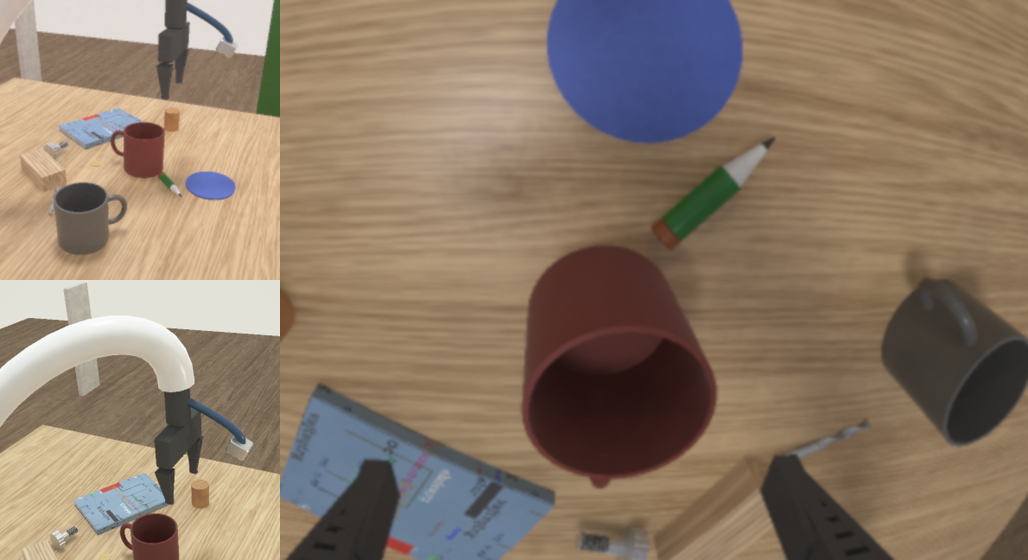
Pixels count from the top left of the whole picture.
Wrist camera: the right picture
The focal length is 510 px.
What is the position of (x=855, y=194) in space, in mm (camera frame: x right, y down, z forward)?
(132, -54, 309)

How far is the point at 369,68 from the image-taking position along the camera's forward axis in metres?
0.22

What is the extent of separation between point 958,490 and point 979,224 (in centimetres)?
33.9

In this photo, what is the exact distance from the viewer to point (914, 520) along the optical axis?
50.1 cm

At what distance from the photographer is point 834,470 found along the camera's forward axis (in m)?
0.42

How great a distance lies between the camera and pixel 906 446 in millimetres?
431

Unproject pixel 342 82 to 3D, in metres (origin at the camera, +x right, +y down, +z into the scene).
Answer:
(-0.161, -0.109, 0.219)

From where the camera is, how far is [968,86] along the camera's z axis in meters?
0.29

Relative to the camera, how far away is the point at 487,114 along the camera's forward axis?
0.805 ft

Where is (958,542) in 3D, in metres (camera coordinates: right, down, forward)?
(0.450, 0.355, 0.569)

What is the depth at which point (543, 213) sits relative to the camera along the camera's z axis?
0.27 metres

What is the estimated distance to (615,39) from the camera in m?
0.24

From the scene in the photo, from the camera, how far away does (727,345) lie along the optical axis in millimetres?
336
